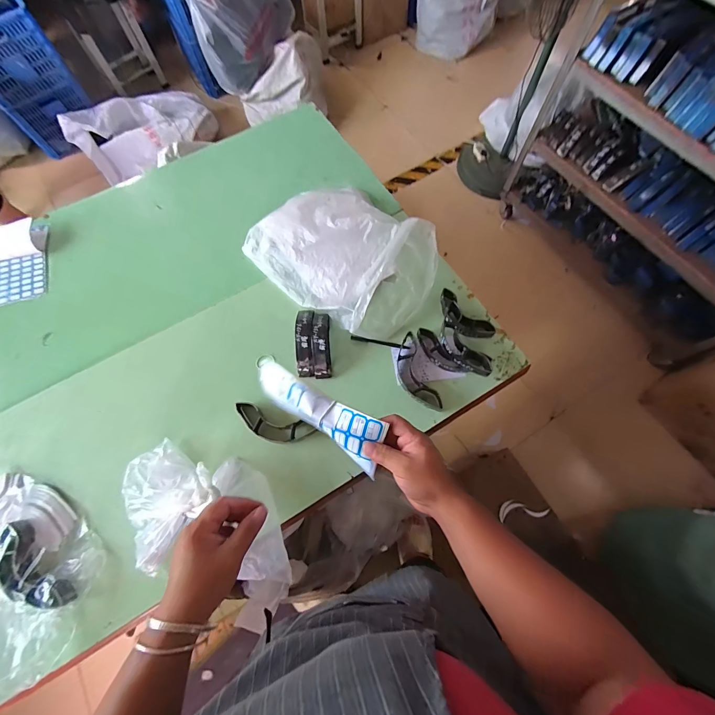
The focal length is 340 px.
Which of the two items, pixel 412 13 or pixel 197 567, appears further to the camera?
pixel 412 13

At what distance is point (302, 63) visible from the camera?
172.9 centimetres

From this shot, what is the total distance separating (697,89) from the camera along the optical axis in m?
0.92

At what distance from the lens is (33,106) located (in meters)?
1.78

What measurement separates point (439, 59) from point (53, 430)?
273.7cm

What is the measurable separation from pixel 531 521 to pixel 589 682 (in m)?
1.08

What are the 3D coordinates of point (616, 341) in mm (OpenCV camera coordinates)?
(1141, -71, 1505)

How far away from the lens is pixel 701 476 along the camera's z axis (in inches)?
54.01

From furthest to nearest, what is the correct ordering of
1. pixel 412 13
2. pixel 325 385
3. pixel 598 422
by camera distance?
1. pixel 412 13
2. pixel 598 422
3. pixel 325 385

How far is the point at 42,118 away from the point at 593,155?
270.2cm

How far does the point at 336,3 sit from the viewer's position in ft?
6.50

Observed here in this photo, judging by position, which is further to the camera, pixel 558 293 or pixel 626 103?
pixel 558 293

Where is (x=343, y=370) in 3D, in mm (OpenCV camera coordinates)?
(-32, 30, 786)

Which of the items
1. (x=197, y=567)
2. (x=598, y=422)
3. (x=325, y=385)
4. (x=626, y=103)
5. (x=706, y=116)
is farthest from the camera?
(x=598, y=422)

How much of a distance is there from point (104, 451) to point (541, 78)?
199.6cm

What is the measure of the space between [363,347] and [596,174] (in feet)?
3.99

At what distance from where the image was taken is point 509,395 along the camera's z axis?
1.50 meters

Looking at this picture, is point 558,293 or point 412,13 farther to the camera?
point 412,13

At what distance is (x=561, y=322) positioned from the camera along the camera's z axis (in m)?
1.67

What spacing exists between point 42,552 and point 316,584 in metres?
0.55

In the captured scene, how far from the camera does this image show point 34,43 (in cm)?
159.4

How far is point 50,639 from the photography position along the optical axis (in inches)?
22.56

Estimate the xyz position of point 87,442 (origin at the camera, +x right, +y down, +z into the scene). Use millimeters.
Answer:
(-569, 179, 720)
